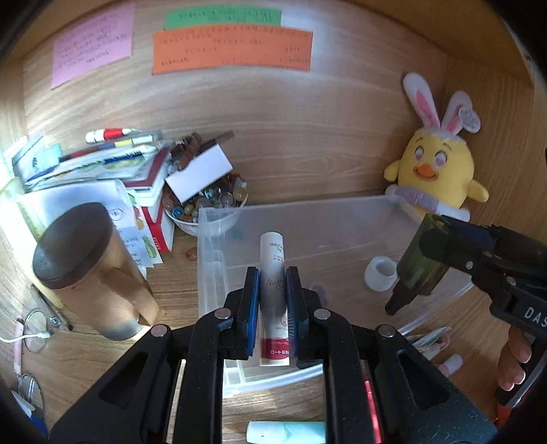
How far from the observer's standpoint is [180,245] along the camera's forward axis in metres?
0.260

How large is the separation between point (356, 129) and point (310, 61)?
0.139 meters

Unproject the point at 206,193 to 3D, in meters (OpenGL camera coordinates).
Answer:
(-0.081, 0.034, -0.243)

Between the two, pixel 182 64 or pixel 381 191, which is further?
pixel 381 191

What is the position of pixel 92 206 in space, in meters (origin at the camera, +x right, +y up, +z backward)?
(-0.155, 0.013, -0.130)

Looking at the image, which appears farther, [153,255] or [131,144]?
[153,255]

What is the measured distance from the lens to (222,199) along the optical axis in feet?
0.798

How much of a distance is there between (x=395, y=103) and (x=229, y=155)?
0.303 metres

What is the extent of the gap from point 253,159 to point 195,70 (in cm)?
15.6

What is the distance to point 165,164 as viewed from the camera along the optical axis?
21.7cm

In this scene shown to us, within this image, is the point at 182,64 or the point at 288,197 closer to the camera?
the point at 182,64

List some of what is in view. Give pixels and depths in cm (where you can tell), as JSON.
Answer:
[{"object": "brown-lidded jar", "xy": [85, 263]}, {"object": "clear plastic bin", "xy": [219, 218]}, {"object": "white tube", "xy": [274, 273], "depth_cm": 11.6}, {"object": "small white ring", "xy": [380, 273]}, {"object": "desk", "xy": [178, 273], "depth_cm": 22.7}]

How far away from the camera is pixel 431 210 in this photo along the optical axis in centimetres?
25.4

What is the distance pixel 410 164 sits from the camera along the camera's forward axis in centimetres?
30.3

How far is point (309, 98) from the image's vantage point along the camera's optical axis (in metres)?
0.262

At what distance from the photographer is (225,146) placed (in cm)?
27.7

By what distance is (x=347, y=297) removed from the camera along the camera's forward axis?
21.6 centimetres

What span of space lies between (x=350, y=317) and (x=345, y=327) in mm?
151
